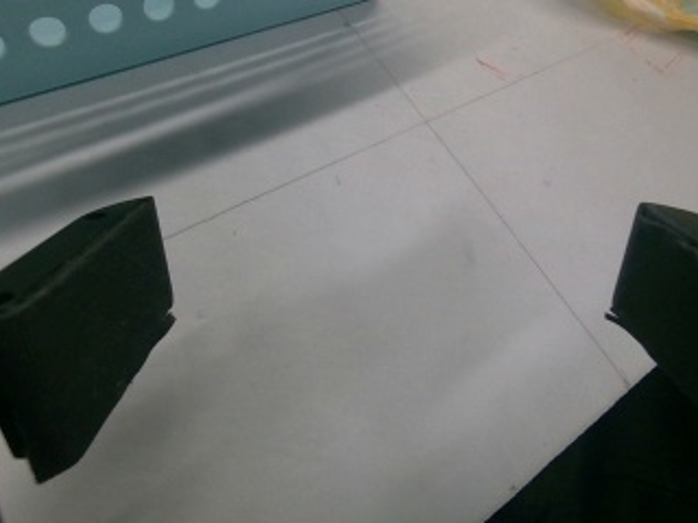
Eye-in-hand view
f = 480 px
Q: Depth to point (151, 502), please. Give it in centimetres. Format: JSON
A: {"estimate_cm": 10.8}
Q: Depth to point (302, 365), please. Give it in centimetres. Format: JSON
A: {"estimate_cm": 12.7}
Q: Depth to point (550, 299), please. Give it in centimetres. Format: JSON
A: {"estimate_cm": 14.9}
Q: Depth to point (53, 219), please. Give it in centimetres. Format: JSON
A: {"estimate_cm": 13.0}
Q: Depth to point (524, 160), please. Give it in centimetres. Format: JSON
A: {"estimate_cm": 16.9}
